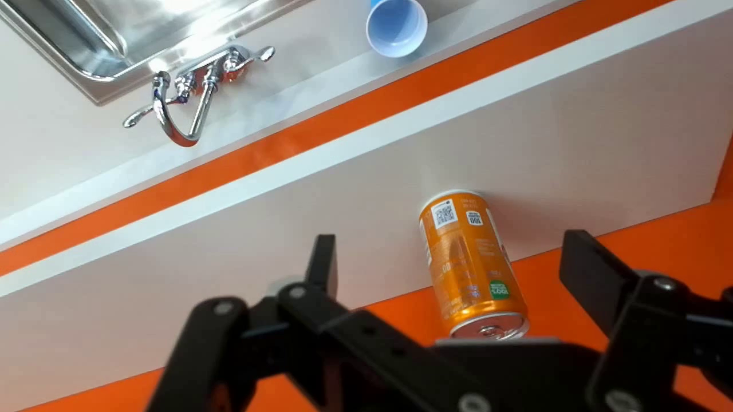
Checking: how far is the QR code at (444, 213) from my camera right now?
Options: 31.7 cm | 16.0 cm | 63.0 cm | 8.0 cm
31.7 cm
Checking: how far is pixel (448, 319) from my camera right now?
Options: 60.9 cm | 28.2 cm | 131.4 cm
28.2 cm
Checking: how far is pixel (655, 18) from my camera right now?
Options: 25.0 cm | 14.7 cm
25.0 cm
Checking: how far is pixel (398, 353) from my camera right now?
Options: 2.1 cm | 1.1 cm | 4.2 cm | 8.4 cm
8.4 cm
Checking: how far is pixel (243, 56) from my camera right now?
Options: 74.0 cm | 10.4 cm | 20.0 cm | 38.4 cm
74.0 cm
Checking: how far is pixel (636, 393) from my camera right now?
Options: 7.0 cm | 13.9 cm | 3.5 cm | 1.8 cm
7.0 cm
